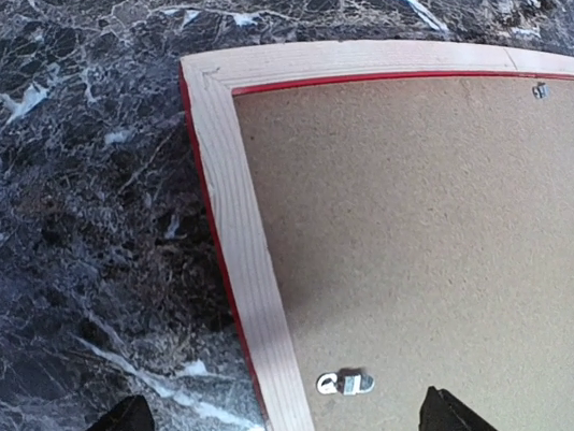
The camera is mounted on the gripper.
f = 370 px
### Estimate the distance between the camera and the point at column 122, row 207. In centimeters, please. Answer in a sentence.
The point at column 122, row 207 sits 12.6 cm from the camera.

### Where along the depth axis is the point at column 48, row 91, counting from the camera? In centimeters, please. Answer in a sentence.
Along the camera's viewing axis, the point at column 48, row 91 is 11.7 cm out.

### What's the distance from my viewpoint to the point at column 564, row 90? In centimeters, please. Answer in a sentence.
The camera depth at the point at column 564, row 90 is 20.2 cm.

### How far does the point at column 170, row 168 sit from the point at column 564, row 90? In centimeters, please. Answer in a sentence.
From the point at column 564, row 90 to the point at column 170, row 168 it is 26.2 cm.

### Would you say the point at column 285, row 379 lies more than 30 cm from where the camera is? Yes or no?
No.

